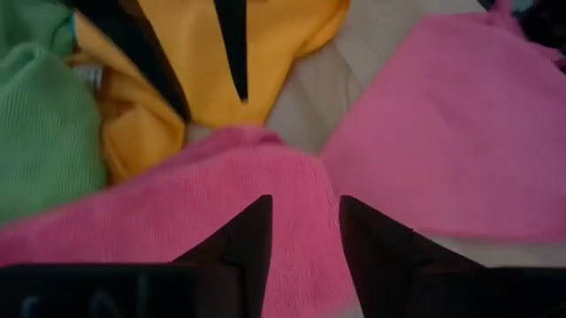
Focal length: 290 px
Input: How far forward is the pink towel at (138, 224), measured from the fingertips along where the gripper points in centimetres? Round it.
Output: Roughly 7 centimeters
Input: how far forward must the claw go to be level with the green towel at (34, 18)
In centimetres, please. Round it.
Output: Roughly 17 centimeters
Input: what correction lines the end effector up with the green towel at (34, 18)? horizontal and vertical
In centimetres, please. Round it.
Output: Left: 23 centimeters and up: 9 centimeters
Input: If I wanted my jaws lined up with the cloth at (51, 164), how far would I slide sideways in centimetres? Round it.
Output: Left: 17 centimeters
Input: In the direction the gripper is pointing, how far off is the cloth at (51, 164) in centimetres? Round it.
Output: Roughly 8 centimeters
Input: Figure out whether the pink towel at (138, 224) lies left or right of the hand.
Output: Left
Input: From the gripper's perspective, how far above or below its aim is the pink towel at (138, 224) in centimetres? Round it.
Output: Down: 5 centimeters
